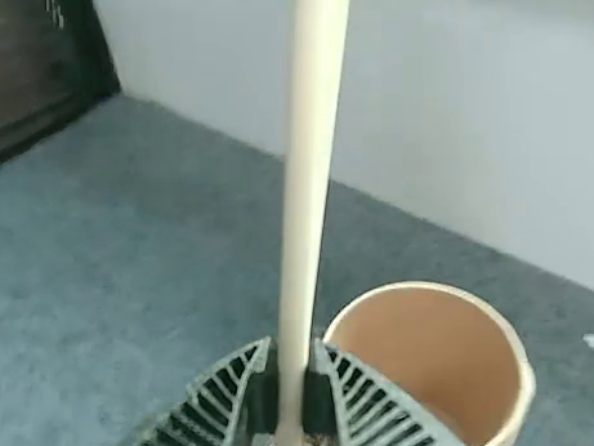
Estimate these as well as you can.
range to the paper cup at 423,353	25 centimeters
the spot at pixel 27,407 or the spot at pixel 201,395 farther away	the spot at pixel 27,407
nearer to lens (the spot at pixel 424,277 / the spot at pixel 68,222)	the spot at pixel 424,277
camera range to the spot at pixel 255,387	11 centimeters
depth reading for the spot at pixel 21,166	61 centimeters
